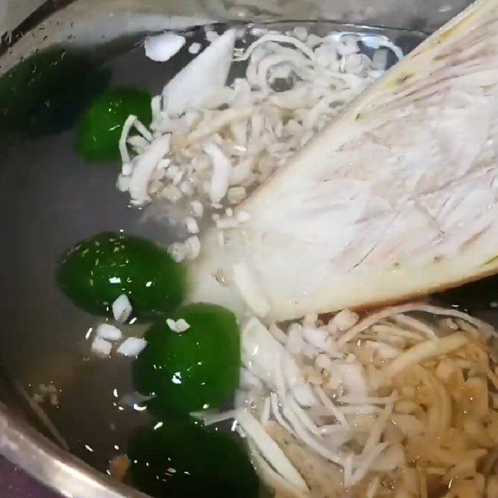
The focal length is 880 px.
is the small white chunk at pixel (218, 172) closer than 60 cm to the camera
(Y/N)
Y
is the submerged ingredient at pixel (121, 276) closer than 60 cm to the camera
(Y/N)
Y
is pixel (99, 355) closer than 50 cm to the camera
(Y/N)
Y
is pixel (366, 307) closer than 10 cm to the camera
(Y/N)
N
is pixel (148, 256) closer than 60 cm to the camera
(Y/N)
Y
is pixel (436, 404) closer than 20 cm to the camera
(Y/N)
N
